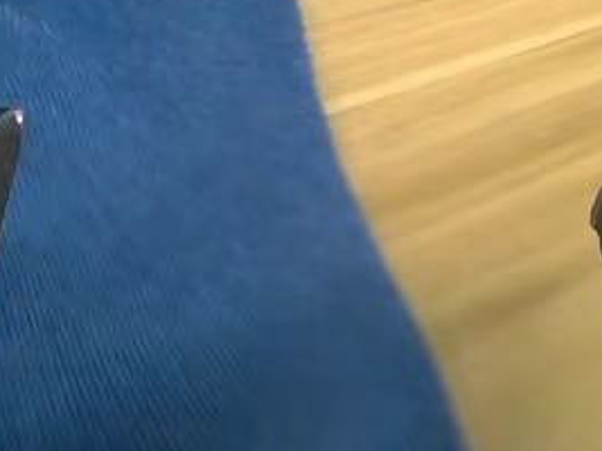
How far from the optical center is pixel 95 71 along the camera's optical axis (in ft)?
0.56

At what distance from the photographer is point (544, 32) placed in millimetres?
213

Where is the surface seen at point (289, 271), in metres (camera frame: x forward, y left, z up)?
(0.162, 0.002, -0.008)

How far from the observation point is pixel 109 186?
161 millimetres

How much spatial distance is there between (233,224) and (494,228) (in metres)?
0.06

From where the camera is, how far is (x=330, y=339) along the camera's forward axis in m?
0.16

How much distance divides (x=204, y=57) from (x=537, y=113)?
76 millimetres

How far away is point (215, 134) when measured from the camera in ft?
0.57

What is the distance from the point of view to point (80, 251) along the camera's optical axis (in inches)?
6.04

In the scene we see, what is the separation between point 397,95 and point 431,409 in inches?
2.85

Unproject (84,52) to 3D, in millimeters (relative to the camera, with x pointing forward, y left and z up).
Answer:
(173, 43, 34)

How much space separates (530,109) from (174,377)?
0.342 feet

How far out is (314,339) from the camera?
6.11 inches

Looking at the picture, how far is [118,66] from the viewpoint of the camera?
17.4 centimetres

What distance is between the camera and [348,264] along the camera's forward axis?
0.543 feet

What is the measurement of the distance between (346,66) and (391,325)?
65mm

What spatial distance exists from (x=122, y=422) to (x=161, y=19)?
0.09 m

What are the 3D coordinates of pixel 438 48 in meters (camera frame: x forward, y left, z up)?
(0.206, -0.032, 0.041)
